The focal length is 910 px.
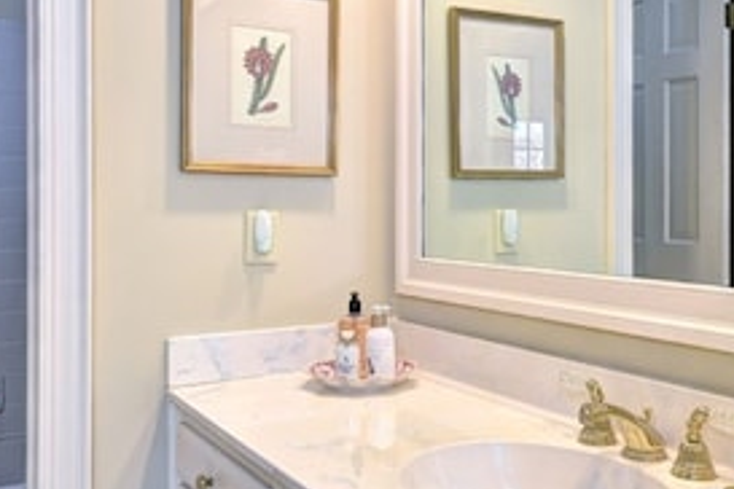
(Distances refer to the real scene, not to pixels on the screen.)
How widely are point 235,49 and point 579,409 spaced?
3.42ft

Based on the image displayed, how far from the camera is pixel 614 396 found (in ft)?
4.63

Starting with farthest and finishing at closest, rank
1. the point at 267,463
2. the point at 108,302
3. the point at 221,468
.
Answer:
the point at 108,302
the point at 221,468
the point at 267,463

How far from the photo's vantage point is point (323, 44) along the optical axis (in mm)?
2058

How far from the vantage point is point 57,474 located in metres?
1.78

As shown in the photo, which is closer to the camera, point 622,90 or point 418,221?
point 622,90

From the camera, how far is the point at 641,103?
5.01 ft

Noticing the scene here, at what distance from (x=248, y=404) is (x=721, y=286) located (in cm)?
88

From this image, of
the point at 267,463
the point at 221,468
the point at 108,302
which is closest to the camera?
the point at 267,463

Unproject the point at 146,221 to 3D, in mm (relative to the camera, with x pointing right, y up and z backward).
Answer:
(-436, 38, -1876)

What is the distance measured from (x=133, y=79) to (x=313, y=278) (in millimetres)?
545

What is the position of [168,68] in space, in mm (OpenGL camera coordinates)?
(-393, 344, -1914)

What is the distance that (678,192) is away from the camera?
4.65ft

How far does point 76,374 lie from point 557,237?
3.14 feet

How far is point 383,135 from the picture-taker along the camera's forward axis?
2.12 metres

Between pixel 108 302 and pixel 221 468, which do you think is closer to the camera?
pixel 221 468

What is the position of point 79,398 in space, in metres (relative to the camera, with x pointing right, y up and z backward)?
(-0.56, -0.31, -1.79)

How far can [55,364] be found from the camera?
178cm

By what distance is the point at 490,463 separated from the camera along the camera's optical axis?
1374 millimetres

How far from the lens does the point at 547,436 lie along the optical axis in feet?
4.62

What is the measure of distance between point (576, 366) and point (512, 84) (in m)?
0.62

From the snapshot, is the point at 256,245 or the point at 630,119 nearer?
the point at 630,119

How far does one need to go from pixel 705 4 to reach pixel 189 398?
1.15 m
